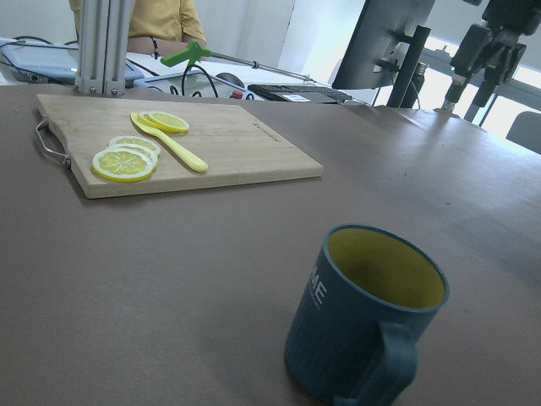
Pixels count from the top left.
Q: Find the cup. Give the pixel, then the depth in centimeters.
A: column 363, row 316, 22 cm
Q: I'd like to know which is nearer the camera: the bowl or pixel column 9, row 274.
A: no bowl in this image
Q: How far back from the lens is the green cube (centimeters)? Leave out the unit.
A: not in the image
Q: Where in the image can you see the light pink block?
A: no light pink block in view
